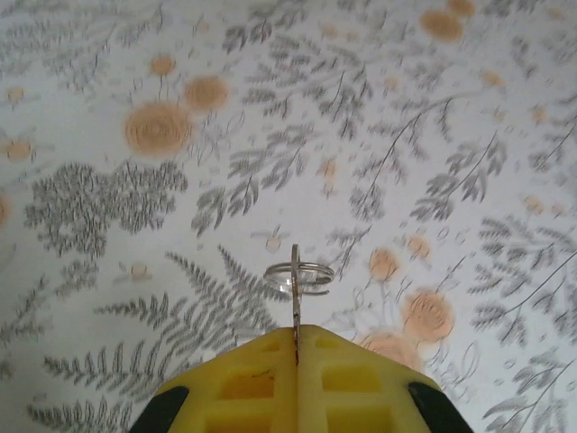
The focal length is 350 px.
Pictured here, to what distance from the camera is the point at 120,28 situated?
251mm

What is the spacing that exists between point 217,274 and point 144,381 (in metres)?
0.06

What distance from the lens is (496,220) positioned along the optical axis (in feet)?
0.77

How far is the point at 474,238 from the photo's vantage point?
0.23 m

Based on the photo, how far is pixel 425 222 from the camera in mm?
224

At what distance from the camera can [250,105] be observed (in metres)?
0.24

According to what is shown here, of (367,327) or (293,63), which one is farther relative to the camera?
(293,63)

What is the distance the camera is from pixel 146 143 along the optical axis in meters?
0.22

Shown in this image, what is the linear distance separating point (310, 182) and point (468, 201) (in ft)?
0.36

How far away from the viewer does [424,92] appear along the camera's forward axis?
272 mm

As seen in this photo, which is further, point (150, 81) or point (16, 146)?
point (150, 81)

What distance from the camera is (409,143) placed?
0.25 meters

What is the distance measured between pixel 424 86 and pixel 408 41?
50mm

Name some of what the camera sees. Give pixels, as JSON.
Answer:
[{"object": "small wire ring", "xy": [302, 268]}, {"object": "key", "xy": [297, 302]}]

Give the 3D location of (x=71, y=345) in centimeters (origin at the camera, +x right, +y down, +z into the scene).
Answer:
(-10.5, 6.2, 16.6)

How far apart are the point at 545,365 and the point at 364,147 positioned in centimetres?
16.9

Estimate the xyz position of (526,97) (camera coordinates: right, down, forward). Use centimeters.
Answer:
(19.5, -9.9, 28.8)

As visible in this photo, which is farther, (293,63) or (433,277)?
(293,63)
